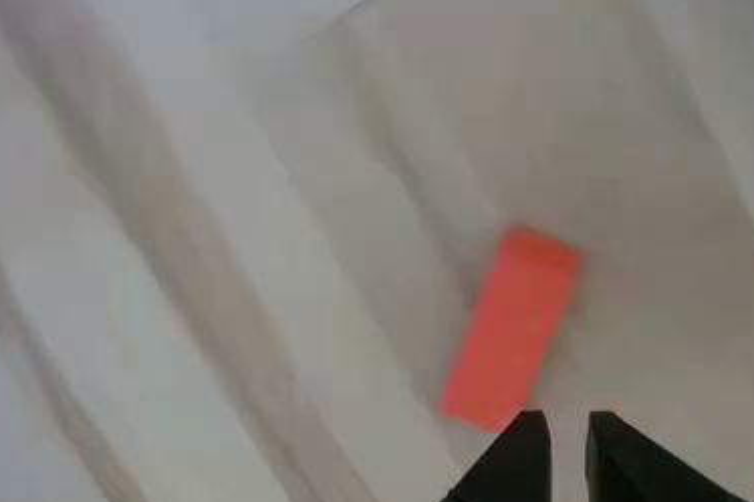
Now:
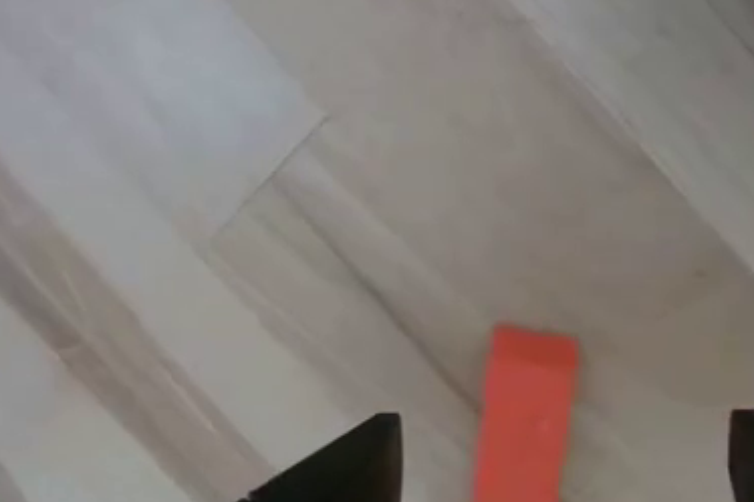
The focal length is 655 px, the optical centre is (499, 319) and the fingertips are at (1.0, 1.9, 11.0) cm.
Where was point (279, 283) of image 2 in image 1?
[314, 137]
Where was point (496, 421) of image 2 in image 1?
[488, 315]
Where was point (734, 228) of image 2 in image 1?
[752, 188]
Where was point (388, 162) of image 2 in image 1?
[447, 46]
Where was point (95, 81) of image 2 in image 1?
out of view
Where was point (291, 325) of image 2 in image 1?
[316, 181]
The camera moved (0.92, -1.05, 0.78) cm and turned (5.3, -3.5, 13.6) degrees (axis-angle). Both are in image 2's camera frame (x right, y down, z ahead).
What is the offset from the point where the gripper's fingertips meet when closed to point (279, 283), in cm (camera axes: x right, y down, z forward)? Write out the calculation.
Same point in image 1: (314, 137)
Lens distortion: small
With the camera's turn undone = (314, 137) rotated by (-5.3, 3.5, -13.6) degrees = (330, 245)
Disparity in x = 330 - 279 = 51 px
Pixels from centre = 330 - 499 = -169 px
Depth = (focal length × move right - pixels from centre × move ahead) / disparity = (655 × 0.92 - (-169) × 0.78) / 51 = (602.6 - (-131.82)) / 51 = 734.42 / 51 = 14.4 cm
Right of the camera = (x - centre x) × depth / focal length = (279 - 499) × 14.4 / 655 = -4.8 cm
Down from the camera = (y - centre y) × depth / focal length = (283 - 319) × 14.4 / 655 = -0.8 cm
From the fingertips = (right, down, depth) - fingertips = (-4.8, -0.8, 14.4) - (1.0, 1.9, 11.0) = (-5.8, -2.7, 3.4) cm
Between the fingers? no
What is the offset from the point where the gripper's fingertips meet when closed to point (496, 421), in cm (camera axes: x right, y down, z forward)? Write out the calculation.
Same point in image 1: (488, 315)
Lens distortion: small
With the camera's turn undone = (488, 315) rotated by (-5.3, 3.5, -13.6) degrees = (534, 373)
Disparity in y = 373 - 421 = -48 px
Pixels from centre = 373 - 319 = 54 px
Depth = (focal length × move down - pixels from centre × move ahead) / disparity = (655 × (-1.05) - 54 × 0.78) / (-48) = (-687.75 - 42.12) / (-48) = -729.87 / (-48) = 15.2 cm
Right of the camera = (x - centre x) × depth / focal length = (496 - 499) × 15.2 / 655 = -0.1 cm
Down from the camera = (y - centre y) × depth / focal length = (421 - 319) × 15.2 / 655 = 2.4 cm
From the fingertips = (right, down, depth) - fingertips = (-0.1, 2.4, 15.2) - (1.0, 1.9, 11.0) = (-1.1, 0.5, 4.2) cm
Between the fingers? no
